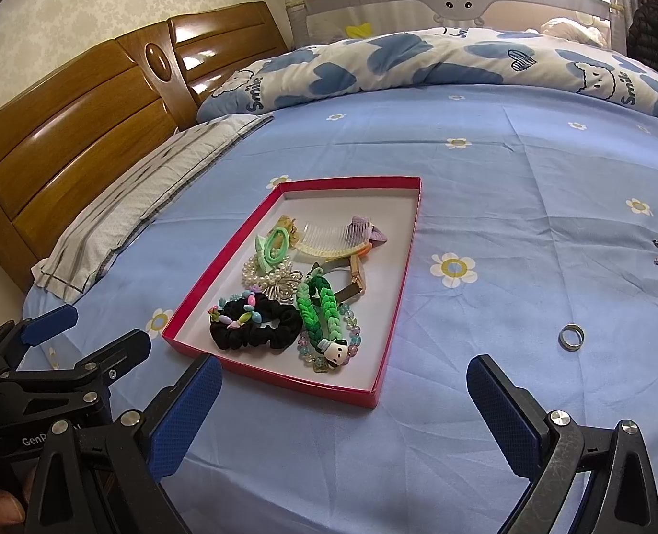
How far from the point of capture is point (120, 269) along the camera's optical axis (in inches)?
17.12

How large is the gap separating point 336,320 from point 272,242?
0.139 m

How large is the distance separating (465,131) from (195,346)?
559 millimetres

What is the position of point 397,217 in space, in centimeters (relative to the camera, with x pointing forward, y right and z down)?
(34.8, 8.3, -6.1)

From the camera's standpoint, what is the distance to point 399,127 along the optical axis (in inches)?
21.61

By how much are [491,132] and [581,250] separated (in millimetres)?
327

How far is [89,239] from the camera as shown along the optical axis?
453 mm

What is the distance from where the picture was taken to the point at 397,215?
35.1 cm

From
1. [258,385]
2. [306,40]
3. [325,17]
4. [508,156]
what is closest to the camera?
[258,385]

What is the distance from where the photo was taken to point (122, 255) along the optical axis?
0.478 metres

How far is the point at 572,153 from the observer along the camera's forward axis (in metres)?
0.358

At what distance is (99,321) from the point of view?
340mm

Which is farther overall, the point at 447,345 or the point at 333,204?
the point at 333,204

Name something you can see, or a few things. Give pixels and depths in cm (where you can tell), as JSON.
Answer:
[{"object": "clear comb", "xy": [331, 239]}, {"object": "silver ring", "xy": [571, 337]}, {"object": "black scrunchie", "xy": [259, 325], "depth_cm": 26.8}, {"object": "green braided bracelet", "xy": [327, 308]}, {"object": "shallow red box", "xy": [396, 291]}, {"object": "striped pillow", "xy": [144, 215], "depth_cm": 53.6}]

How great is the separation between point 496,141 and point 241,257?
0.464 m

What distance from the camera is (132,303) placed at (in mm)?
348

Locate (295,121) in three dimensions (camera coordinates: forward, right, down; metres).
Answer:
(0.736, -0.095, -0.399)

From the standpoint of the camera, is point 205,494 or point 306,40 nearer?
point 205,494
